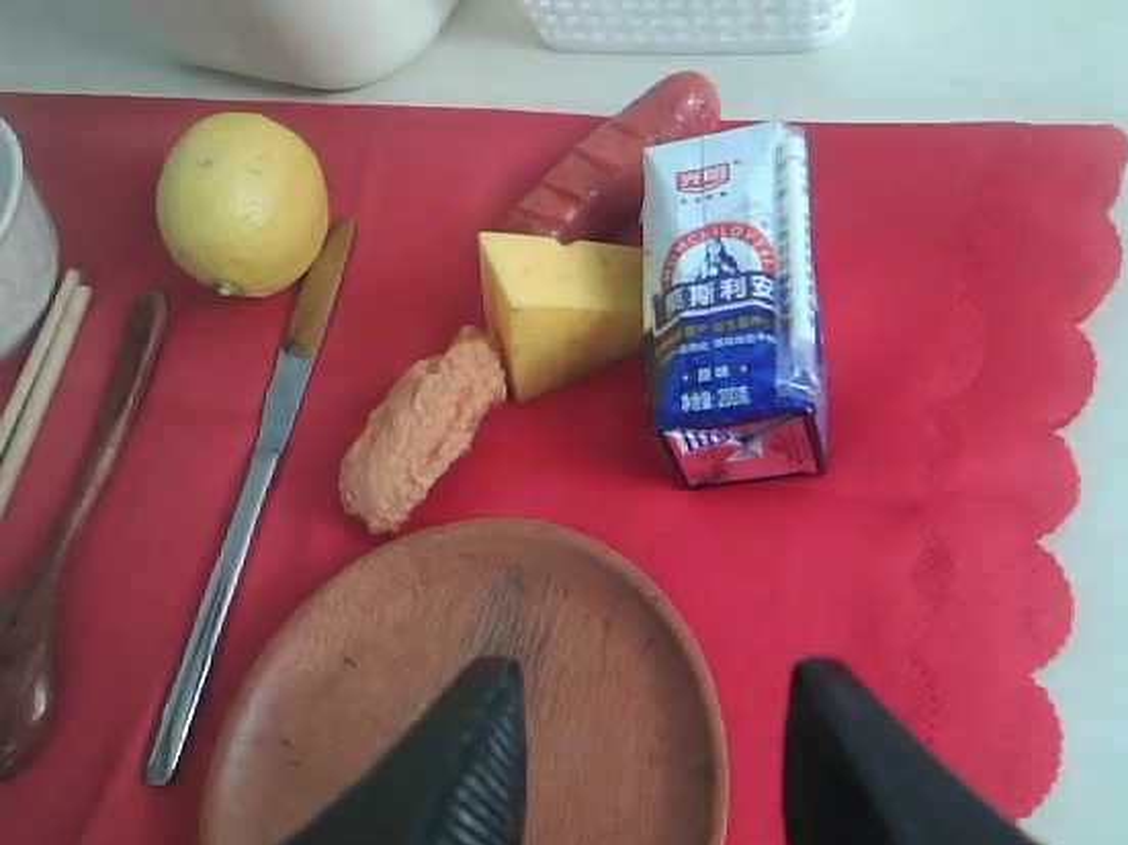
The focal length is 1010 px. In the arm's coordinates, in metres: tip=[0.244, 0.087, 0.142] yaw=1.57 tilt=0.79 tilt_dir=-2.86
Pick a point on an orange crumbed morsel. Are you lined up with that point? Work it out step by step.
Orange crumbed morsel: pixel (420, 430)
Going straight down, the gripper lands at: (809, 810)
Error right in the image ≈ -0.111 m
Error up in the image ≈ 0.110 m
Image right, in the arm's axes = (cos(yaw), sin(yaw)) = (cos(1.57), sin(1.57)) = (0.001, 1.000)
Image up, in the arm's axes = (-sin(yaw), cos(yaw)) = (-1.000, 0.001)
Move = error right × image right + error up × image up = -0.111 × (0.001, 1.000) + 0.110 × (-1.000, 0.001) = (-0.110, -0.111) m
New position = tip + move = (0.244, 0.087) + (-0.110, -0.111) = (0.134, -0.024) m
Length of the move = √((-0.110)² + (-0.111)²) = 0.156 m
Lined up (within 0.02 m)? 0.156 ≥ 0.02, so no
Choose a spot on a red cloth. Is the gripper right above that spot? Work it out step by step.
Red cloth: pixel (967, 250)
Going straight down, the gripper lands at: (809, 810)
Error right in the image ≈ 0.058 m
Error up in the image ≈ 0.167 m
Image right, in the arm's axes = (cos(yaw), sin(yaw)) = (cos(1.57), sin(1.57)) = (0.001, 1.000)
Image up, in the arm's axes = (-sin(yaw), cos(yaw)) = (-1.000, 0.001)
Move = error right × image right + error up × image up = 0.058 × (0.001, 1.000) + 0.167 × (-1.000, 0.001) = (-0.167, 0.058) m
New position = tip + move = (0.244, 0.087) + (-0.167, 0.058) = (0.077, 0.145) m
Length of the move = √((-0.167)² + 0.058²) = 0.177 m
Lined up (within 0.02 m)? 0.177 ≥ 0.02, so no
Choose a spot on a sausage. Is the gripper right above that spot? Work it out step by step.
Sausage: pixel (588, 193)
Going straight down, the gripper lands at: (809, 810)
Error right in the image ≈ -0.062 m
Error up in the image ≈ 0.196 m
Image right, in the arm's axes = (cos(yaw), sin(yaw)) = (cos(1.57), sin(1.57)) = (0.001, 1.000)
Image up, in the arm's axes = (-sin(yaw), cos(yaw)) = (-1.000, 0.001)
Move = error right × image right + error up × image up = -0.062 × (0.001, 1.000) + 0.196 × (-1.000, 0.001) = (-0.196, -0.062) m
New position = tip + move = (0.244, 0.087) + (-0.196, -0.062) = (0.048, 0.025) m
Length of the move = √((-0.196)² + (-0.062)²) = 0.206 m
Lined up (within 0.02 m)? 0.206 ≥ 0.02, so no
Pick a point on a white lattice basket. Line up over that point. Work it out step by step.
White lattice basket: pixel (748, 39)
Going straight down, the gripper lands at: (809, 810)
Error right in the image ≈ -0.010 m
Error up in the image ≈ 0.276 m
Image right, in the arm's axes = (cos(yaw), sin(yaw)) = (cos(1.57), sin(1.57)) = (0.001, 1.000)
Image up, in the arm's axes = (-sin(yaw), cos(yaw)) = (-1.000, 0.001)
Move = error right × image right + error up × image up = -0.010 × (0.001, 1.000) + 0.276 × (-1.000, 0.001) = (-0.276, -0.010) m
New position = tip + move = (0.244, 0.087) + (-0.276, -0.010) = (-0.032, 0.077) m
Length of the move = √((-0.276)² + (-0.010)²) = 0.276 m
Lined up to begin with (within 0.02 m)? 0.276 ≥ 0.02, so no
